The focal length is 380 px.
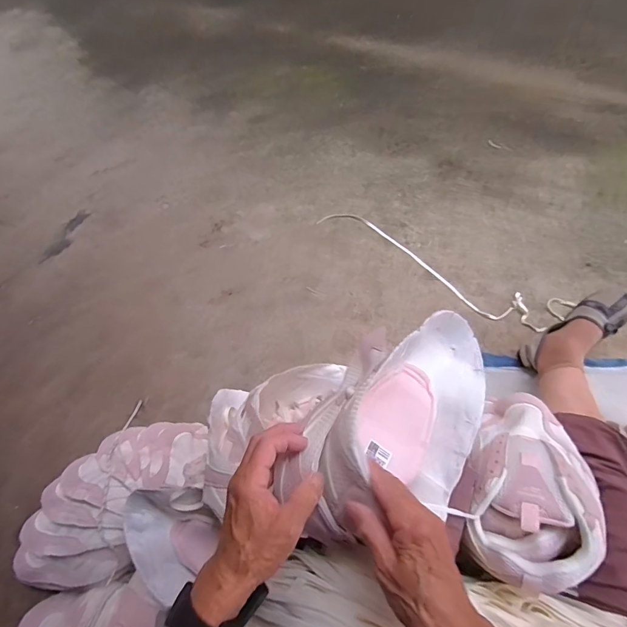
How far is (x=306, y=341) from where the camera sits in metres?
0.929

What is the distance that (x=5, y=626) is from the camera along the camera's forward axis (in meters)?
0.710

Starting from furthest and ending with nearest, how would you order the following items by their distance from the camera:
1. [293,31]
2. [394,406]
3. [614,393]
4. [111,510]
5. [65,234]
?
[293,31] → [65,234] → [614,393] → [111,510] → [394,406]

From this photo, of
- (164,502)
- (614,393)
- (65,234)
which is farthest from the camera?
(65,234)

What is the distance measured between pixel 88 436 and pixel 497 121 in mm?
1495

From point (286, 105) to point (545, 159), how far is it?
88.8cm

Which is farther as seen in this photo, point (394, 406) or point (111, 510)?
point (111, 510)

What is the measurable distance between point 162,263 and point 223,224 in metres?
0.208

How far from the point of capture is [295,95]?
145.1cm

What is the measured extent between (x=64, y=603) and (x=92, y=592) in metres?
0.118

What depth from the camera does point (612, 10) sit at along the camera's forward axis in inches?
66.13

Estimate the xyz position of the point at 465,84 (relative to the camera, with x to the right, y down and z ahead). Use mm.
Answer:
(539, -821, 1387)

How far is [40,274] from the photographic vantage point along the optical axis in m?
1.075

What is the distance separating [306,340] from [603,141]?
1126 mm

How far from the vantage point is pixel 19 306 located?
1036 mm

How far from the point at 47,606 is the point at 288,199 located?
109.4 cm

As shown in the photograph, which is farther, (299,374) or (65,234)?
(65,234)

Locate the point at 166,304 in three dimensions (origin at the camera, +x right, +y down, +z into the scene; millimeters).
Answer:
(-397, -26, 1013)

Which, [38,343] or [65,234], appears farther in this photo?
[65,234]

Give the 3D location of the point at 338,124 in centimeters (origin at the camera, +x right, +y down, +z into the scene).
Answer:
(8.3, -66.4, 134.0)

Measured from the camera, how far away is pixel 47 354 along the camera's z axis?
0.973 meters

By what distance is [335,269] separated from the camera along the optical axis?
1041 mm

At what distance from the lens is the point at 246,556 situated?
12.05 inches
